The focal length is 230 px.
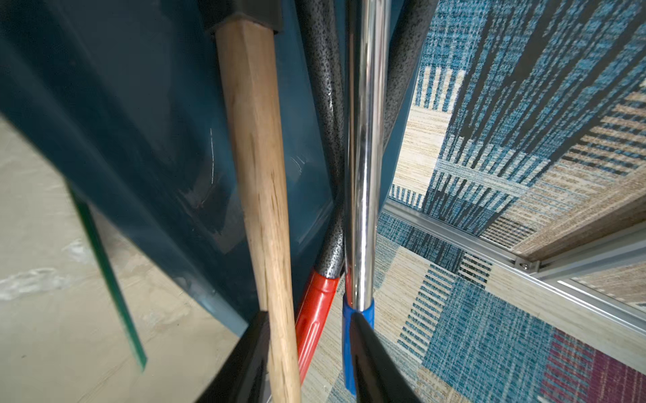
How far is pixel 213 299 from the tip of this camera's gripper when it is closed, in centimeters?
4.5

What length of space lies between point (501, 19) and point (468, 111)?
4.61 inches

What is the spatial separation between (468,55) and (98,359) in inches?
17.24

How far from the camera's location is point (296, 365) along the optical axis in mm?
153

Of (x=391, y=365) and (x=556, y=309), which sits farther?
(x=556, y=309)

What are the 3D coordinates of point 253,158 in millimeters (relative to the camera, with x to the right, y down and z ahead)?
(-27, -16, 105)

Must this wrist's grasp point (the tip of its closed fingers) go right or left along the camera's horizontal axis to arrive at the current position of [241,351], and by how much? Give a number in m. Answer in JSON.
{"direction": "left", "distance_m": 0.022}

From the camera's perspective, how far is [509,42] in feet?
0.796

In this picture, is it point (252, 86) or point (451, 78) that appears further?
point (451, 78)

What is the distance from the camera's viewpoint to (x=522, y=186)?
14.99 inches

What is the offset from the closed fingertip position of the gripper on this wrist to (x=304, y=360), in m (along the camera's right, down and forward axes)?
(-0.007, 0.072, 0.084)

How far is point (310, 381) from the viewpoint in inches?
21.51

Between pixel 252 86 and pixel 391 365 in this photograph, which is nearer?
pixel 391 365

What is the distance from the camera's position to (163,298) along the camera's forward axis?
170 millimetres

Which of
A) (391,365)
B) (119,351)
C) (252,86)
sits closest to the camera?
(391,365)

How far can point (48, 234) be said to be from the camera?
0.105 metres

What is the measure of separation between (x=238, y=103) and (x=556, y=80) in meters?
0.343

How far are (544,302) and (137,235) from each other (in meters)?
0.745

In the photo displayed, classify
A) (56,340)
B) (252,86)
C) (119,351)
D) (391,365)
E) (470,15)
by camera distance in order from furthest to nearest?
(470,15) → (119,351) → (56,340) → (252,86) → (391,365)

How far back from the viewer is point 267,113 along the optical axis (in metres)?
0.101

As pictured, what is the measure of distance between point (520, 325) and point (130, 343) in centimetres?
69.8

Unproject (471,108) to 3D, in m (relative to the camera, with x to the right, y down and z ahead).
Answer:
(0.229, -0.117, 0.323)

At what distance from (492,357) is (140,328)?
2.140 feet

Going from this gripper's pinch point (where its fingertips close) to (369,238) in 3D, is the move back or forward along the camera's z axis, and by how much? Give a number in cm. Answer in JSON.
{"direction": "forward", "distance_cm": 5.4}

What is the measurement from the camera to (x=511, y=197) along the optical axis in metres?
0.412

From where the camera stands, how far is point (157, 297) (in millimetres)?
165

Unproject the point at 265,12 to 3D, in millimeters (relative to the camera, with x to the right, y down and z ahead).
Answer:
(-18, -67, 89)
